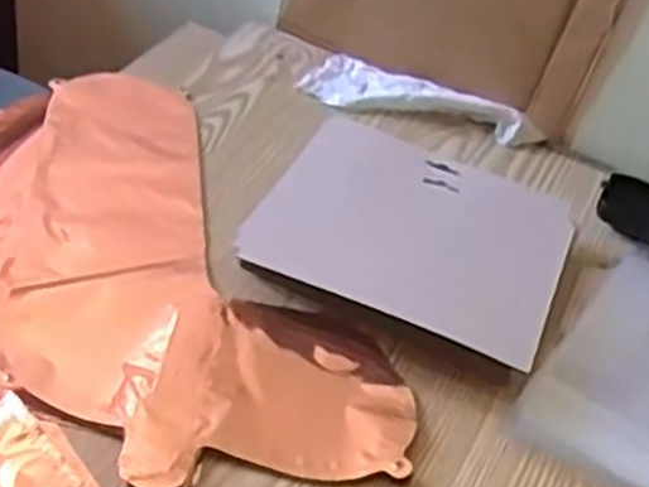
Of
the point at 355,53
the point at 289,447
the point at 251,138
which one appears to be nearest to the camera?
the point at 289,447

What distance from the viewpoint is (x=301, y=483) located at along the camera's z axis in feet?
1.662

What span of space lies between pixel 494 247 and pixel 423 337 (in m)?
0.085

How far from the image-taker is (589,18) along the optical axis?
2.566 feet

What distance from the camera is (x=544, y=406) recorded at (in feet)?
1.925

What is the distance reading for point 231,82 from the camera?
818 mm

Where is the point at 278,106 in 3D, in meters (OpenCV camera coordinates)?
(-0.042, -0.118, 0.803)

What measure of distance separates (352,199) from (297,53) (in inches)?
10.31

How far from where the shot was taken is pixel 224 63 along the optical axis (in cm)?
84.1

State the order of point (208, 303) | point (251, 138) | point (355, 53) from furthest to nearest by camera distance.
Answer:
point (355, 53), point (251, 138), point (208, 303)

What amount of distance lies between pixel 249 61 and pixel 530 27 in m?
0.242

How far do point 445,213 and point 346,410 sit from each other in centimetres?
18.9

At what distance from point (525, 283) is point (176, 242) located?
0.780 feet

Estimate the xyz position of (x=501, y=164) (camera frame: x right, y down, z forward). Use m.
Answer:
(0.145, -0.064, 0.806)

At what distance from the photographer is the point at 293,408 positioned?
54.2 centimetres

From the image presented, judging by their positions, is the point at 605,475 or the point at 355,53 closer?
the point at 605,475

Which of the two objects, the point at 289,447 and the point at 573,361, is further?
the point at 573,361

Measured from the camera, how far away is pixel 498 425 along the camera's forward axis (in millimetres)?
568

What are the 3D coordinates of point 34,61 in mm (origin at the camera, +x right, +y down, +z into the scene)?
(-373, -235, 1146)

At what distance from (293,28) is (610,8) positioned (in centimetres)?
28.0

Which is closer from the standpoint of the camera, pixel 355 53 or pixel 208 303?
pixel 208 303

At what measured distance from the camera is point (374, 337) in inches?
23.92

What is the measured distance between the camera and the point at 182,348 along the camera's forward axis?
0.554 m
